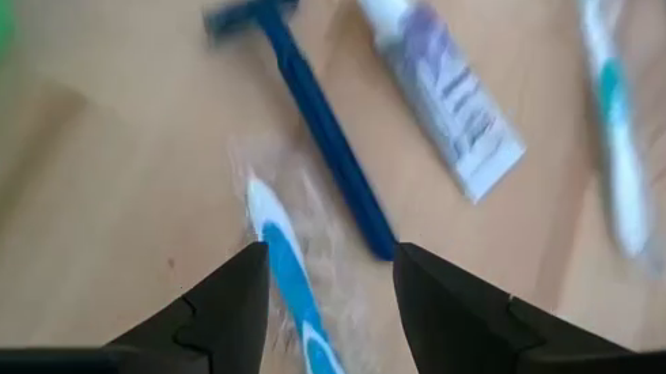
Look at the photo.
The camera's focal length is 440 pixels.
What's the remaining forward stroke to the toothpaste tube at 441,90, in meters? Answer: 0.083 meters
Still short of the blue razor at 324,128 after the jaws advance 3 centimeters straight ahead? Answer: Yep
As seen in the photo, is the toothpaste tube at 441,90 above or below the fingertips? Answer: Above
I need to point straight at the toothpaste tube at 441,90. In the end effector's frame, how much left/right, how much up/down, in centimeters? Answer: Right 4.8 centimeters / up 3.2 centimeters
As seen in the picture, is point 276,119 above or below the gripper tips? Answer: Above
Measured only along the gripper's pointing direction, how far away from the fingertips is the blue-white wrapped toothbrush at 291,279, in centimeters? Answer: 4.6 centimeters
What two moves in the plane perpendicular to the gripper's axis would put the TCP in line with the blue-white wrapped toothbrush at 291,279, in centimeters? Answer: Left 1.1 centimeters / down 3.2 centimeters
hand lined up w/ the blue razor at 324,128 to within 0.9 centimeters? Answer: Nope
